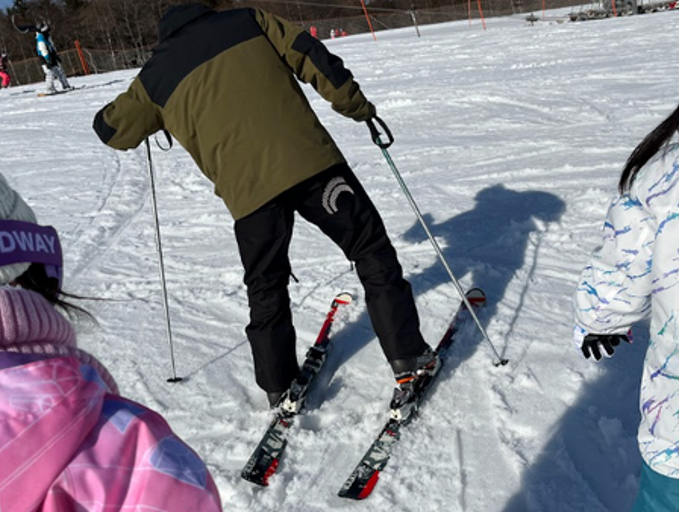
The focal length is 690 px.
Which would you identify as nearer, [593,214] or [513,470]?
[513,470]

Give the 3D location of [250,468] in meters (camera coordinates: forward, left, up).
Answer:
(2.74, 0.35, -0.85)

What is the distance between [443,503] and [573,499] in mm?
460

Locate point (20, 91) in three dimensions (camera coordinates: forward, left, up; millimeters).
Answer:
(20403, 9012, 4630)

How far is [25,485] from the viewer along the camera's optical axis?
0.89 metres

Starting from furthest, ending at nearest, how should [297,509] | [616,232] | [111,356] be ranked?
[111,356] → [297,509] → [616,232]

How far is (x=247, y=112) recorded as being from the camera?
2850 mm

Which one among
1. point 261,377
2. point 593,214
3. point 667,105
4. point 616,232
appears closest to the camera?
point 616,232

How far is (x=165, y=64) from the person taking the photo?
2.88m

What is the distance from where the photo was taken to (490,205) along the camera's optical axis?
216 inches

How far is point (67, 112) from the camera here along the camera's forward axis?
13.9 metres

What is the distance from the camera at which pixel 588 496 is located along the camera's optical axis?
2364 millimetres

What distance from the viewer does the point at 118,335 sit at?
4122 mm

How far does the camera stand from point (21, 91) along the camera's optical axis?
2035 cm

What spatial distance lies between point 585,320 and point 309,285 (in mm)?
2926

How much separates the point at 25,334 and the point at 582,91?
29.8 ft

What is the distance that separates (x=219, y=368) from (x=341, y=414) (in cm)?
82

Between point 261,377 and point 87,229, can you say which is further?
point 87,229

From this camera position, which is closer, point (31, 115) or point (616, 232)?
point (616, 232)

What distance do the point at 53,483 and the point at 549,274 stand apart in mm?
3604

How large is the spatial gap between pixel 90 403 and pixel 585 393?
2.45 meters

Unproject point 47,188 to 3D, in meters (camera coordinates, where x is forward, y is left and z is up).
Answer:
(8.17, 3.33, 0.76)

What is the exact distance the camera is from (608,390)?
2.93 meters
